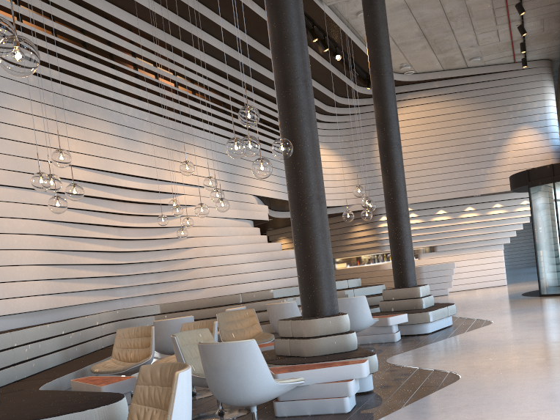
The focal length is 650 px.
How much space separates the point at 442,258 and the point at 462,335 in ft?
34.8

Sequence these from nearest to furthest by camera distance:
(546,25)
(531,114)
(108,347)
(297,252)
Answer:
(297,252)
(108,347)
(546,25)
(531,114)

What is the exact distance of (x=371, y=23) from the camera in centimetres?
1080

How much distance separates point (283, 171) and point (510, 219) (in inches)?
306

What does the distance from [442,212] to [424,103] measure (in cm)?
311

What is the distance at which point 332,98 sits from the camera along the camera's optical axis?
17.5 m

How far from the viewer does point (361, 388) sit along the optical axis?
5702mm

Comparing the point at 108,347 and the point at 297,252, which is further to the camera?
the point at 108,347

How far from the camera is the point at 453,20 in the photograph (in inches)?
567

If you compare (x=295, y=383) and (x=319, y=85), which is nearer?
(x=295, y=383)

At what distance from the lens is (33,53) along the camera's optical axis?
9.30 ft

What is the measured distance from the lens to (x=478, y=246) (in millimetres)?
19297

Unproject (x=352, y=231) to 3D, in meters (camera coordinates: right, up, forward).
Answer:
(2.24, -0.68, 19.83)

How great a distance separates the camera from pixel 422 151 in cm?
1836

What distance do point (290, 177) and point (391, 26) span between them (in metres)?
8.95

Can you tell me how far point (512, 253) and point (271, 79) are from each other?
2321cm

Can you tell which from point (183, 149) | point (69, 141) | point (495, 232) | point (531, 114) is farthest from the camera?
point (495, 232)

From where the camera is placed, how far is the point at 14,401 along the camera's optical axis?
4.19m

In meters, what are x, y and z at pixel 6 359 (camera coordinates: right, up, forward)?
(-2.80, -1.54, 6.62)

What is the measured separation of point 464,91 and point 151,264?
11.2 metres

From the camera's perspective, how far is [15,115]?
7815 mm

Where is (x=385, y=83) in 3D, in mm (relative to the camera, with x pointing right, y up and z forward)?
(1710, 2020, 10669)

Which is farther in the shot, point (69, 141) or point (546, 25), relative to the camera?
point (546, 25)
